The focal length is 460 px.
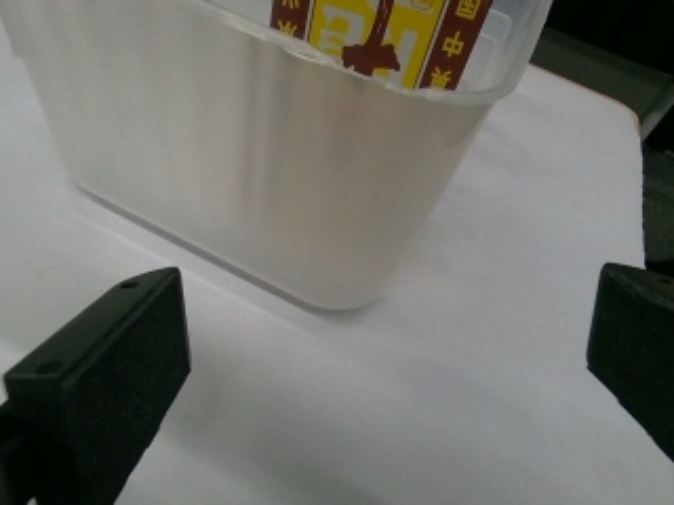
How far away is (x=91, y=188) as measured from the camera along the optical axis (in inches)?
6.54

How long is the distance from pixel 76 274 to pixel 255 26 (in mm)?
105

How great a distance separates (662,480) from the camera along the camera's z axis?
0.498ft

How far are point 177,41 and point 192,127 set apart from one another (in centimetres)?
2.3

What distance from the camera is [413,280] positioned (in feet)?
0.611

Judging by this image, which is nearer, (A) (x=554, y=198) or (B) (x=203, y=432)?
(B) (x=203, y=432)

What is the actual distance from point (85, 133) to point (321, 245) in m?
0.083

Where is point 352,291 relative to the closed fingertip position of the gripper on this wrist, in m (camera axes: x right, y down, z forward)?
(-0.007, 0.006, 0.036)

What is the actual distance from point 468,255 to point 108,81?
0.153 meters

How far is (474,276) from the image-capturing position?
0.197 m

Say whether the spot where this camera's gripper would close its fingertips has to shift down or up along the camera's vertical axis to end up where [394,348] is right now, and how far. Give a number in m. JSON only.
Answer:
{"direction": "down", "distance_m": 0.028}

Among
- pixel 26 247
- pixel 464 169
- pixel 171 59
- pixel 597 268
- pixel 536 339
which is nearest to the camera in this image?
pixel 171 59

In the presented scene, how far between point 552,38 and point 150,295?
1753 mm

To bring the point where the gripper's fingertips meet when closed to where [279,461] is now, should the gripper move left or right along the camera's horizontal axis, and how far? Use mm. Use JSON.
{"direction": "left", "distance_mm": 28}

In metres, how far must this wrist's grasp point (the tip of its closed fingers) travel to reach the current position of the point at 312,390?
0.053

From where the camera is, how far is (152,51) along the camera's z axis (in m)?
0.110

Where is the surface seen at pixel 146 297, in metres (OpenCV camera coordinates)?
(-0.033, 0.008, 0.080)

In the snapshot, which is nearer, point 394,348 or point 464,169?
point 394,348

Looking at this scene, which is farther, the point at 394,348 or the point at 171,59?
the point at 394,348

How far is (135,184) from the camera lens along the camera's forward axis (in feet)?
0.497

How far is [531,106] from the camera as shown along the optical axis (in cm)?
33.0

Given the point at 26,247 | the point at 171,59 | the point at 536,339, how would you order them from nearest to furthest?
the point at 171,59 → the point at 26,247 → the point at 536,339

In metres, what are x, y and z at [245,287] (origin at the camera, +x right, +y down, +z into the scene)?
(-0.033, 0.012, 0.165)

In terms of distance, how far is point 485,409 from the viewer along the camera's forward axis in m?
0.155

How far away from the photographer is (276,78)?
0.099 meters

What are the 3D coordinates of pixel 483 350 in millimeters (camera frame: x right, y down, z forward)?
(55, 37, 171)

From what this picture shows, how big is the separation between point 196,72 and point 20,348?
0.308ft
